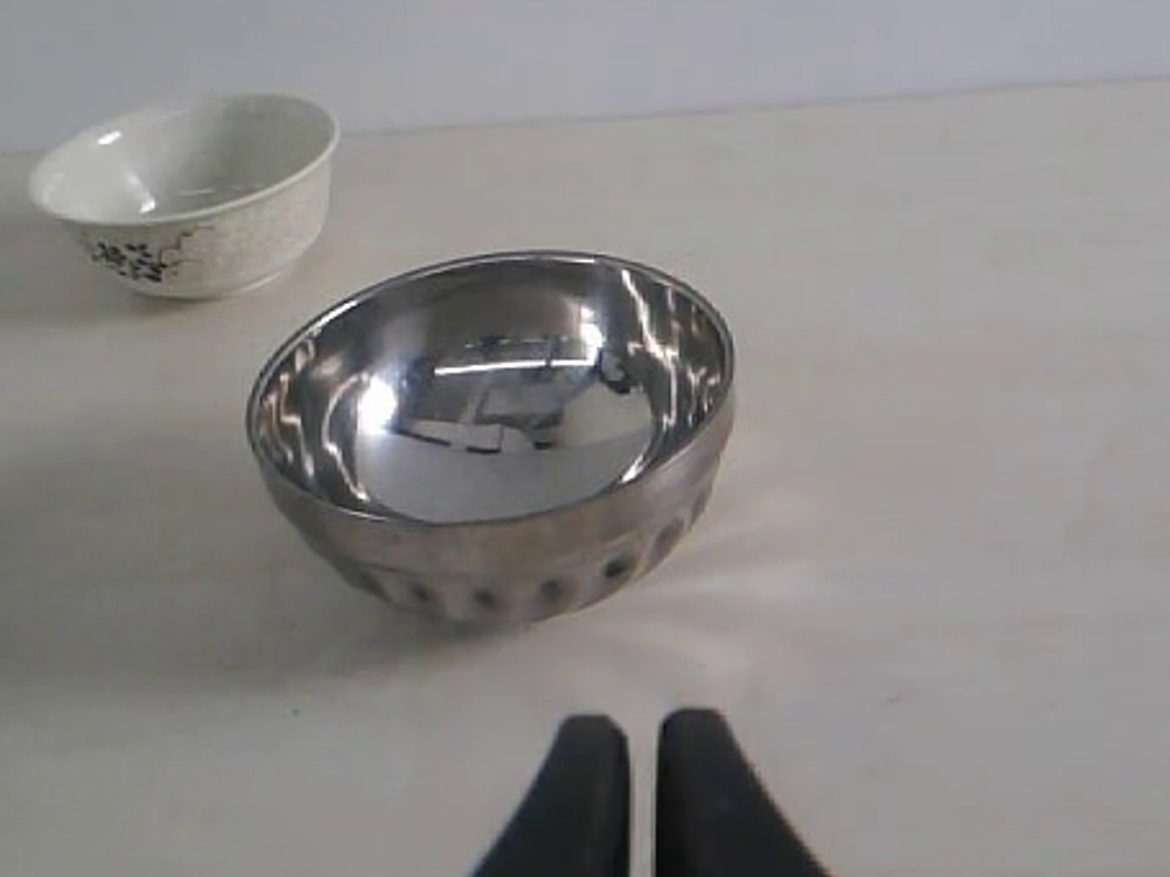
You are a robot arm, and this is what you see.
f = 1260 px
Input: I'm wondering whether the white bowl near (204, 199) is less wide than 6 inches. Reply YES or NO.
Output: YES
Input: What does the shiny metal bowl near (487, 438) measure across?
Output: 4.9 inches
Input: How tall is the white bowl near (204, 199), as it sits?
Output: 2.1 inches
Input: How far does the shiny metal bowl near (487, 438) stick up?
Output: 2.8 inches
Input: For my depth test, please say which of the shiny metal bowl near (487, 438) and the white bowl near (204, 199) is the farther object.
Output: The white bowl
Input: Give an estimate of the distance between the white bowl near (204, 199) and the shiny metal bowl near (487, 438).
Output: 10.5 inches
